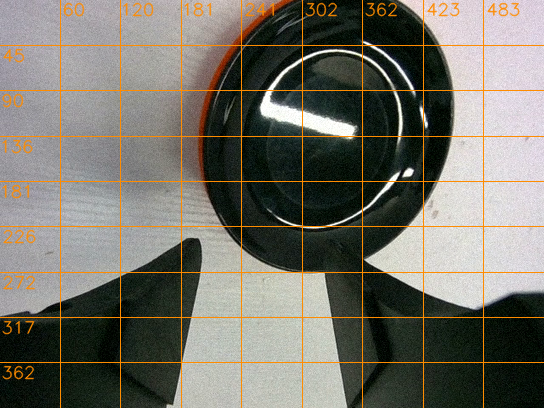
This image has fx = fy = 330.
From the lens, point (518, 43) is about 21.9 centimeters away.
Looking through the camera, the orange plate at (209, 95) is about 15.3 centimeters away.
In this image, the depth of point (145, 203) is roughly 17.4 centimeters.
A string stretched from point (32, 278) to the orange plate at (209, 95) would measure 12.9 centimeters.
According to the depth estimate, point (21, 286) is 16.8 centimeters from the camera.
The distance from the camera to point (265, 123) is 17.2 centimeters.
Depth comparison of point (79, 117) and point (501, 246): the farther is point (501, 246).
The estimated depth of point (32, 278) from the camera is 16.8 centimeters.
